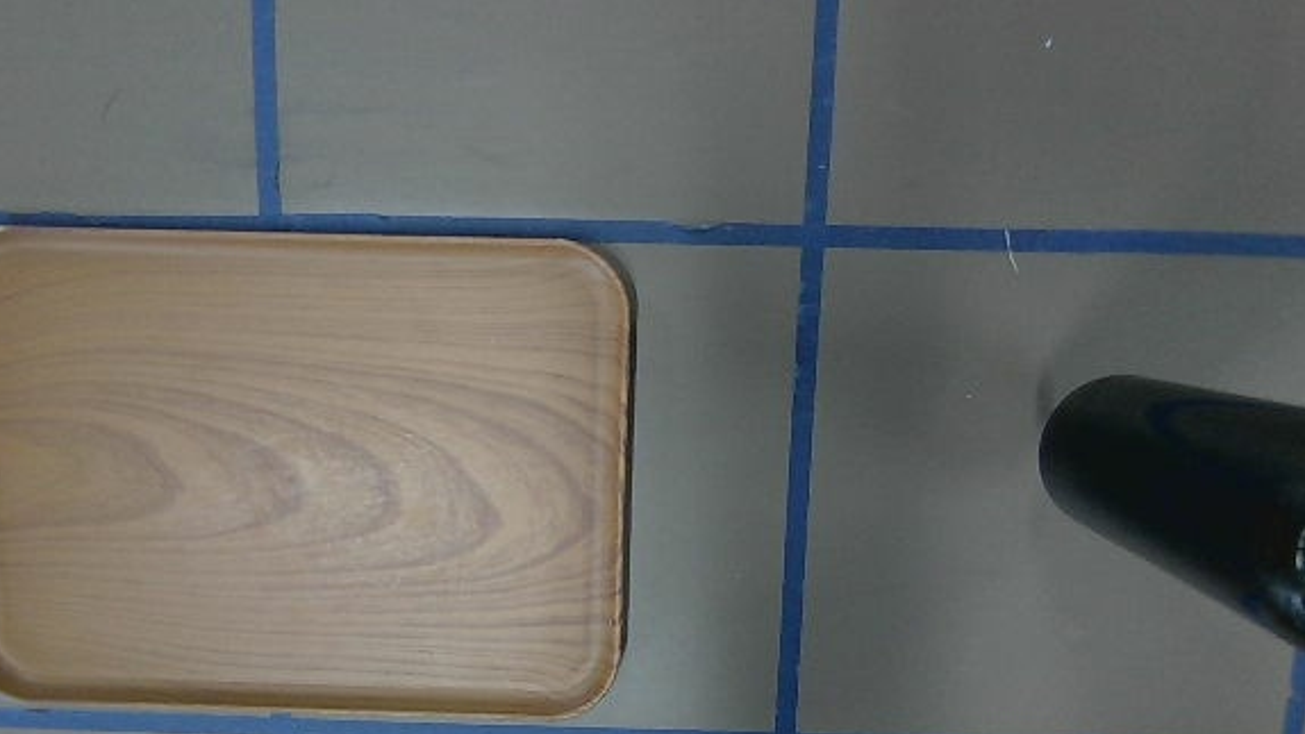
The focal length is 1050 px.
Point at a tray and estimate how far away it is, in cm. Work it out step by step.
Position in the image: (271, 471)
Endpoints: (276, 707), (288, 236)
Apparent span = √((288 - 276)² + (707 - 236)²) = 471 px
Real span ≈ 22.4 cm
Distance = focal length · real span / apparent span = 1050 · 22.4 / 471 = 49.9 cm
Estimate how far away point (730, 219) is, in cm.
46.8
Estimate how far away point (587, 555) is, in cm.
49.1
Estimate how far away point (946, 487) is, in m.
0.485
